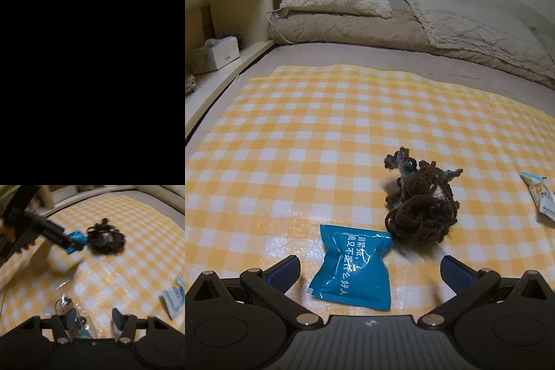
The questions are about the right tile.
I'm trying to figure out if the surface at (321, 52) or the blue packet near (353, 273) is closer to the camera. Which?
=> That would be the blue packet near (353, 273).
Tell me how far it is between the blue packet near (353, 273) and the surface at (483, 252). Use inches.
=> Approximately 5.5 inches.
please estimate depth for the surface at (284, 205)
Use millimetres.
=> The camera is 199 millimetres from the surface at (284, 205).
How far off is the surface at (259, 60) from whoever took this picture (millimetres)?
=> Looks like 478 millimetres.
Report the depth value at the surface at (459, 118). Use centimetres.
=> Roughly 35.5 centimetres.
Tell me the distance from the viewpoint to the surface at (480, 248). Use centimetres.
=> About 19.6 centimetres from the camera.
